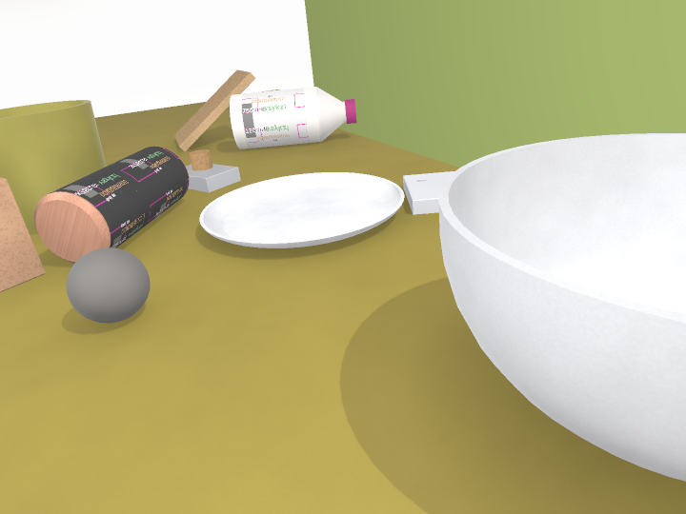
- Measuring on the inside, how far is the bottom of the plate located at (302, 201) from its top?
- 1.0cm.
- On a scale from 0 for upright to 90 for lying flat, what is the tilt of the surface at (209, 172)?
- 84 degrees.
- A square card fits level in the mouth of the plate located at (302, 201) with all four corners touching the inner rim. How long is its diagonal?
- 15.3cm.
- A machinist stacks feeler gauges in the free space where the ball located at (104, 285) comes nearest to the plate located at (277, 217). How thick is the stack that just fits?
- 6.2cm.
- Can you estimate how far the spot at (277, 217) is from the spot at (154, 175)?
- 10.5cm.
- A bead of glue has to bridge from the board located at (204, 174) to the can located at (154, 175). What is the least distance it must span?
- 2.4cm.
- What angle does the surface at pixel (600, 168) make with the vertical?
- 7 degrees.
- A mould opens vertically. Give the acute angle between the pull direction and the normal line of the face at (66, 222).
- 90 degrees.
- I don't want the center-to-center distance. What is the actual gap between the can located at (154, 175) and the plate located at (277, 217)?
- 3.6cm.
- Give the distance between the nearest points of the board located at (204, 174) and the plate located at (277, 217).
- 5.4cm.
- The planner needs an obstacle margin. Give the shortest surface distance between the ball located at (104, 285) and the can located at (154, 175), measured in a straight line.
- 5.5cm.
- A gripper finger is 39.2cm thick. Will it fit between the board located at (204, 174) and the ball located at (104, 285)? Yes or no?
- No.
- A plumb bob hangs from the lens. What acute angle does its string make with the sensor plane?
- 26 degrees.
